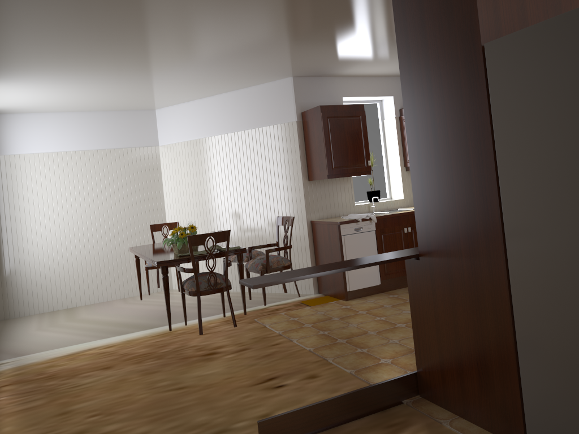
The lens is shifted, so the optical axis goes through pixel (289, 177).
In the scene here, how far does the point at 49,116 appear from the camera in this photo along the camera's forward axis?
20.5 feet

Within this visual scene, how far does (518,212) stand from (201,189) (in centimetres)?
482

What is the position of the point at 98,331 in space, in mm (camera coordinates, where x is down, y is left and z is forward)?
(1522, 1886, 4924)

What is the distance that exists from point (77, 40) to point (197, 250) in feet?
6.28

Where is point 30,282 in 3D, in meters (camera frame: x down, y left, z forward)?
(1.28, 3.13, 6.04)

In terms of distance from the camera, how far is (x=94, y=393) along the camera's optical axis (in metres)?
3.31

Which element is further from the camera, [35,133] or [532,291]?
[35,133]

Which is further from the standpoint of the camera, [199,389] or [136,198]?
[136,198]

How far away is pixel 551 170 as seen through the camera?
1.91 metres

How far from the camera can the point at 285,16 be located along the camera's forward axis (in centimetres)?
359

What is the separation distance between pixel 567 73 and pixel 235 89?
179 inches

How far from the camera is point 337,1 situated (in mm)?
3400

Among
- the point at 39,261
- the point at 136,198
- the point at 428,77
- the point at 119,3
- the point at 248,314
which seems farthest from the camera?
the point at 136,198

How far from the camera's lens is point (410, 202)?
245 inches

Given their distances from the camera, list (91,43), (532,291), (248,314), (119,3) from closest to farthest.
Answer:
(532,291) → (119,3) → (91,43) → (248,314)

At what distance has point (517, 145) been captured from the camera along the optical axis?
6.69 ft

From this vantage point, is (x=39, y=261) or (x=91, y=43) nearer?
(x=91, y=43)

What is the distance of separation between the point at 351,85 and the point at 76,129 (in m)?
3.51

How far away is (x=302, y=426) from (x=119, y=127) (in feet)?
16.7

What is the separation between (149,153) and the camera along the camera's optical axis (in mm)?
6730

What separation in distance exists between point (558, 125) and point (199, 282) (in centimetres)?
275

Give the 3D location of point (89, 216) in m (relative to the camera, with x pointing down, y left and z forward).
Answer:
(0.51, 2.55, 6.37)

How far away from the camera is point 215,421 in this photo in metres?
2.73
